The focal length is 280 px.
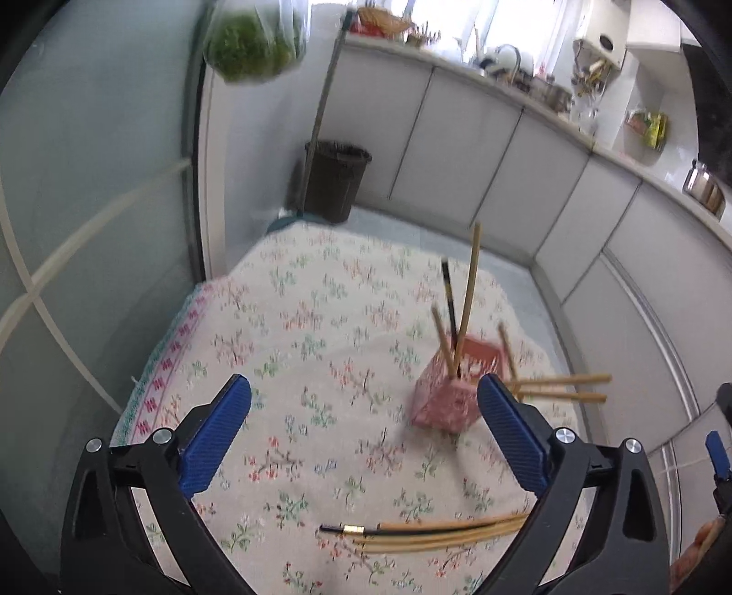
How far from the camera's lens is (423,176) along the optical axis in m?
1.15

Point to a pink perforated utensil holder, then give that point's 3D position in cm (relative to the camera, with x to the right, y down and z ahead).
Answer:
(451, 394), at (8.5, 9.5, 26.4)

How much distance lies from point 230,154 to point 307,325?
0.46 m

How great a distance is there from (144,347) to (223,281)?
0.534ft

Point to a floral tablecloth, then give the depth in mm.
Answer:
(320, 330), 384 mm

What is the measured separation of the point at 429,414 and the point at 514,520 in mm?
192

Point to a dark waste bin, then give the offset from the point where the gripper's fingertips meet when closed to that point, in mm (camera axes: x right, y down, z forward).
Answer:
[336, 179], offset (-106, -472, 824)

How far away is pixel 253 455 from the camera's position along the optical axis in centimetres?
24.1

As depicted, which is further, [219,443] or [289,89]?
[289,89]

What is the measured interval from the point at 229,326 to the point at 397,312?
25.1cm

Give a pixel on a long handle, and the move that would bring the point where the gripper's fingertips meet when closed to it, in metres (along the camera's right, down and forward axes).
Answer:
(320,115), offset (-0.128, -0.557, 0.537)

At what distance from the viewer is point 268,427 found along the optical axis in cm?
26.9

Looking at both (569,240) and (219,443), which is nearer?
(219,443)

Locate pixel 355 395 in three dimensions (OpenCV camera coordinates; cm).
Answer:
(-1.3, 11.5, 32.8)

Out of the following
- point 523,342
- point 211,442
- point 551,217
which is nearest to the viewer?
point 211,442

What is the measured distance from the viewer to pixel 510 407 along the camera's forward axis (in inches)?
3.26

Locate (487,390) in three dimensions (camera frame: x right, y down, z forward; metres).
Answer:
(0.048, 0.036, 0.101)

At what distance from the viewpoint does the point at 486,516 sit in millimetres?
237

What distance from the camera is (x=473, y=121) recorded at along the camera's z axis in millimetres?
934

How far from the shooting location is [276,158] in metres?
0.81

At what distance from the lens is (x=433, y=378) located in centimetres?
29.7
